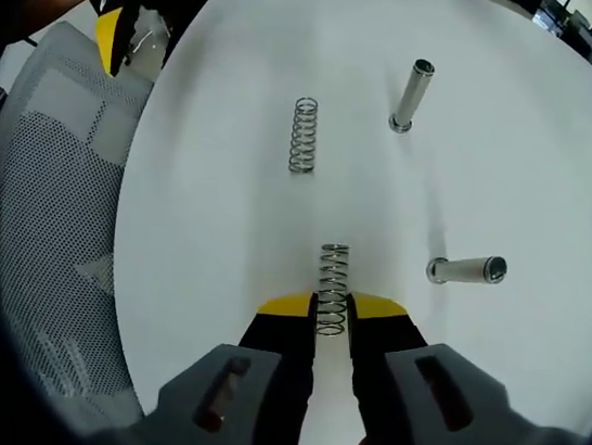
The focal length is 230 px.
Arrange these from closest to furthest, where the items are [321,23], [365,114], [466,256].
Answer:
[466,256], [365,114], [321,23]

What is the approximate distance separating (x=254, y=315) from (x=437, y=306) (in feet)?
0.363

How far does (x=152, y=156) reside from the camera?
16.8cm

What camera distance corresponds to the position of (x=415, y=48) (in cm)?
16.8

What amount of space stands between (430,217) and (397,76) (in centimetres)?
13.1

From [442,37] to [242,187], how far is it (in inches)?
11.79

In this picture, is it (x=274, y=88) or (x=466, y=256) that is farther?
(x=274, y=88)

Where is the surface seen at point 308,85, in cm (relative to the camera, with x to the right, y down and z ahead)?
(0.8, -11.2, 16.5)

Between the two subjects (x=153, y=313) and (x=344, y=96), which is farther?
(x=344, y=96)

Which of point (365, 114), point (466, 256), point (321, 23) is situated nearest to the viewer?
point (466, 256)

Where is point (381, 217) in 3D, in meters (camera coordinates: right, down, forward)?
(0.051, -0.003, 0.132)

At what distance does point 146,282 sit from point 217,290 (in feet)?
0.206

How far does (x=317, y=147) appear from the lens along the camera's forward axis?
0.149 metres

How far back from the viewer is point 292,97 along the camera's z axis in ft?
0.535

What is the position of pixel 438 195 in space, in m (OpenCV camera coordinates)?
(0.094, -0.016, 0.131)

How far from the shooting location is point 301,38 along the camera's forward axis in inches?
7.26

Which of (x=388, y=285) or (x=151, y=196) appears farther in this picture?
(x=151, y=196)

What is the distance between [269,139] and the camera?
0.509 ft

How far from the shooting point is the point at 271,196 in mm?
144

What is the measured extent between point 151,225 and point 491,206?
10.05 inches

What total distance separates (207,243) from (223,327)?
54 mm

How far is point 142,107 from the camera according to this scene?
19.7cm

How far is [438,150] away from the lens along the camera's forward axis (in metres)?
0.138
